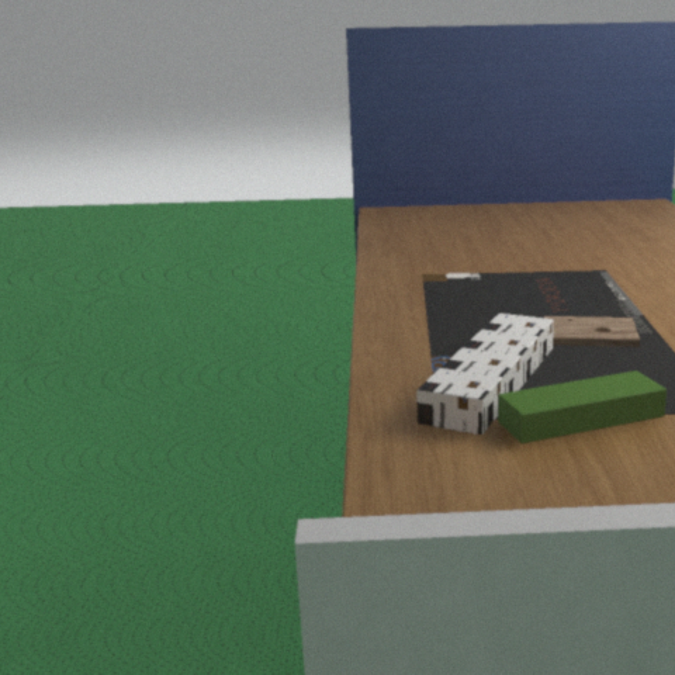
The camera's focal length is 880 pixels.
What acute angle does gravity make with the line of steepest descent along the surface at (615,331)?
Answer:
88°.
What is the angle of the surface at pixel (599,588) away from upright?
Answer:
0°.
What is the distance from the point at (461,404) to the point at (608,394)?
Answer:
12.0 cm.
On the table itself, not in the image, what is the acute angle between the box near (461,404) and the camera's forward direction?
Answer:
29°.
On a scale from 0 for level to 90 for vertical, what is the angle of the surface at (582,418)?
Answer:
90°.
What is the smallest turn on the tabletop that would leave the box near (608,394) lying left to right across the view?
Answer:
15°.
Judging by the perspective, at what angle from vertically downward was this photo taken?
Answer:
70°.
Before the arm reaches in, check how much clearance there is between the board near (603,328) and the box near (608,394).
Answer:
12.9 cm.
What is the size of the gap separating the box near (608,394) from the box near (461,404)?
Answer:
0.4 cm.
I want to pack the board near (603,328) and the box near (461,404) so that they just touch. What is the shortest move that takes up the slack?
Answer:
0.9 cm.
